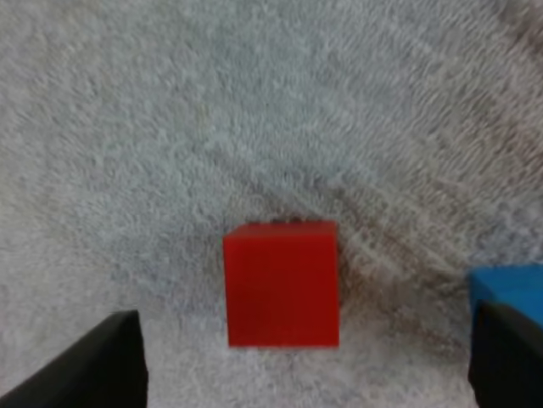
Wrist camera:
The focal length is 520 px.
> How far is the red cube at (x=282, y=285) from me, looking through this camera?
about 6.7 inches
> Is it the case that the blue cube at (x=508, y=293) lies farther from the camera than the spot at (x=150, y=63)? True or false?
false
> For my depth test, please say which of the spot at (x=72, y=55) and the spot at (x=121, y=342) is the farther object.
the spot at (x=72, y=55)
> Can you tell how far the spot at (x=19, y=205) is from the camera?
about 8.5 inches
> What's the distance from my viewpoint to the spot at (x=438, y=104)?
about 7.7 inches
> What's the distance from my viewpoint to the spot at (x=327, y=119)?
about 7.9 inches
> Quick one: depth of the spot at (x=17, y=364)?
about 8.8 inches
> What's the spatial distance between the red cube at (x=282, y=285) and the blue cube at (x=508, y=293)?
about 3.1 inches
